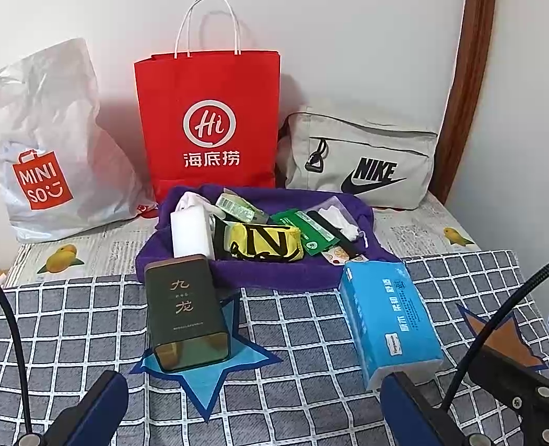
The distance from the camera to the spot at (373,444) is 26.2 cm.
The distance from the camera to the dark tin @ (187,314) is 30.9 cm.
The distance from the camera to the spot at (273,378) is 32.1 cm.
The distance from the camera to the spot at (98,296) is 37.4 cm.
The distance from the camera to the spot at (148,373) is 30.2 cm.
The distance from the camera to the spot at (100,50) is 47.9 cm.
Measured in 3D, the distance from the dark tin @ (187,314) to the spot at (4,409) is 26.5 cm.
